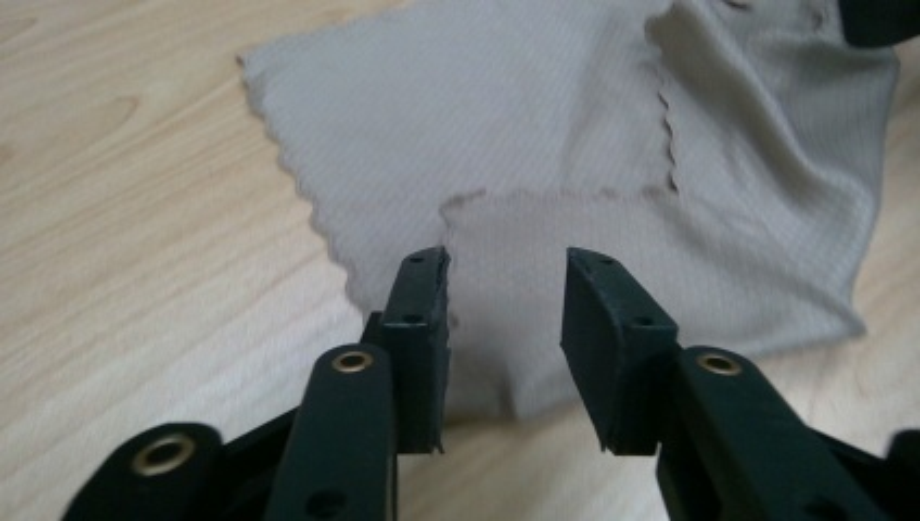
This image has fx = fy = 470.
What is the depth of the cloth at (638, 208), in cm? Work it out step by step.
Real span ≈ 19.1 cm
Opposite edges: (315, 208), (875, 208)
Span in the image = 875 − 315 = 560 px
Distance = focal length × real span ÷ span in the image = 470 × 19.1 ÷ 560 = 16.0 cm
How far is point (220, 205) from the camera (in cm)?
15.5
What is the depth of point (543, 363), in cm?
13.5
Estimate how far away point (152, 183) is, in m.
0.157
